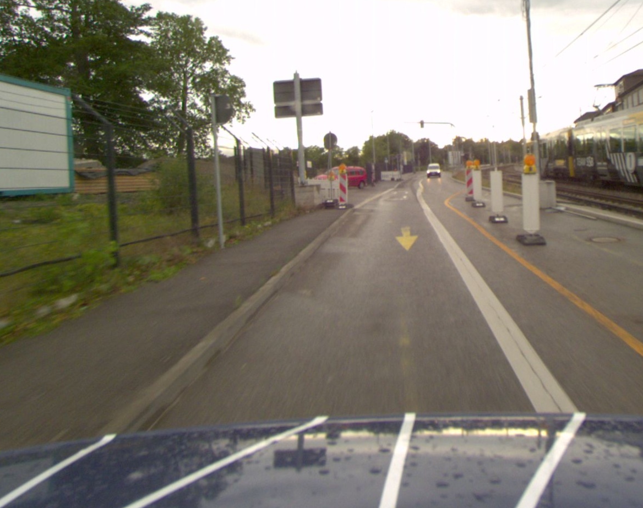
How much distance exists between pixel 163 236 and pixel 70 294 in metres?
3.70

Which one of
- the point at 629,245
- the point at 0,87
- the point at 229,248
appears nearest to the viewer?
the point at 629,245

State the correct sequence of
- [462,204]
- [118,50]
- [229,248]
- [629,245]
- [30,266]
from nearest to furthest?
1. [30,266]
2. [629,245]
3. [229,248]
4. [462,204]
5. [118,50]

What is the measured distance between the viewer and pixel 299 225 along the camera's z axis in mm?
14101

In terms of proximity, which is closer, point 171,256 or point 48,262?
point 48,262

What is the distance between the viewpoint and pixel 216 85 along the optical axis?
6067 cm

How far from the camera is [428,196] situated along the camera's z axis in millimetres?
24390

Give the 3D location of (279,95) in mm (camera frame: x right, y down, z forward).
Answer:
(-1497, -6135, 19278)

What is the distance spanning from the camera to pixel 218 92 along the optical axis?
203 feet

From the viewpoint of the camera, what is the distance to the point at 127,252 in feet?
28.7

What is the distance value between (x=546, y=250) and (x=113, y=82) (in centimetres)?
4692

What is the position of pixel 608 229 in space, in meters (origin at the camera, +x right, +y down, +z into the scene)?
(6.41, -0.47, 10.31)

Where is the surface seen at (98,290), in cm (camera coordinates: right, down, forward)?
(-267, 38, 705)

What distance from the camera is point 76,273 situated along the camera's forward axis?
7088 millimetres

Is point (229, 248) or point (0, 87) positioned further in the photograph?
point (0, 87)

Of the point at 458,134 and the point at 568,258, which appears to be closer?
the point at 568,258

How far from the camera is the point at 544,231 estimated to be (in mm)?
10766

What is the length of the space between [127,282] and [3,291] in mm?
2019

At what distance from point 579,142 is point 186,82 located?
44307 mm

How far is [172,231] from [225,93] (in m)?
52.5

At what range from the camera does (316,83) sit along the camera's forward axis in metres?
18.9

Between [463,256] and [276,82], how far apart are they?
42.9ft

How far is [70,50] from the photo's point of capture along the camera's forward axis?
45.7m
